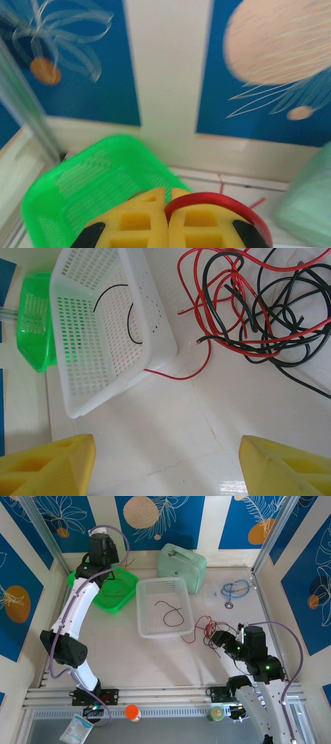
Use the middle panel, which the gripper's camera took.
> Could you tell me the side and height adjustment to line the gripper up with the white basket at x=155, y=325?
left 1.6cm, up 0.1cm
> How far past the fingertips, in the pointing direction, is the white basket at x=155, y=325?
about 22.0cm
